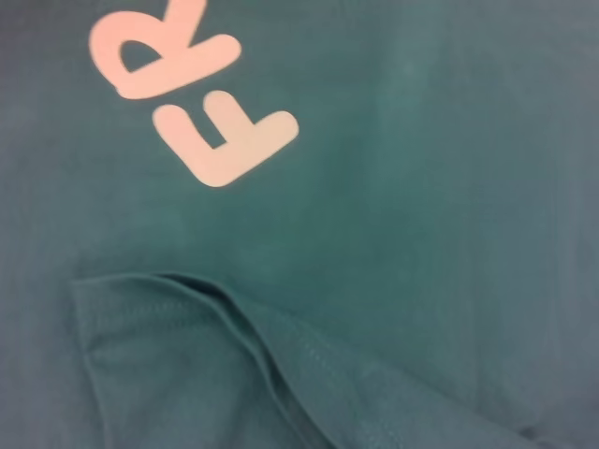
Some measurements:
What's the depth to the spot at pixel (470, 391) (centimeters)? About 21.8 cm from the camera.
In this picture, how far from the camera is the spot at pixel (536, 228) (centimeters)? The camera is 25.5 cm from the spot at pixel (536, 228).
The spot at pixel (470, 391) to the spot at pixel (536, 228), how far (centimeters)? 8.3 cm or so.
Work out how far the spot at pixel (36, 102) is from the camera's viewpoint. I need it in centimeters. It's roughly 18.1 cm from the lens.
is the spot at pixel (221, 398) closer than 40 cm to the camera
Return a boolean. true
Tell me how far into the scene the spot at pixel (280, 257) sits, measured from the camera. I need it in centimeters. Roughly 20.1 cm from the viewpoint.
